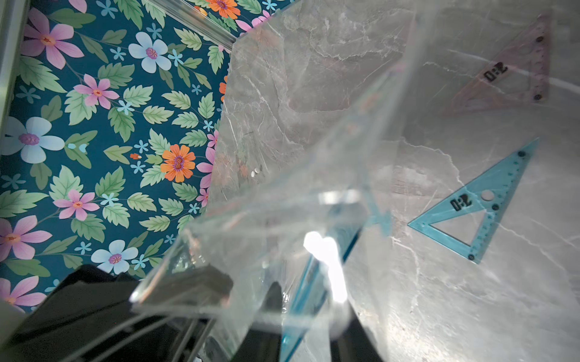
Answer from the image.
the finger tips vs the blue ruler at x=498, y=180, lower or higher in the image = lower
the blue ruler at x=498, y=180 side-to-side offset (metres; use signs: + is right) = 0.18
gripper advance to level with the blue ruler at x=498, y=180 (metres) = 0.11
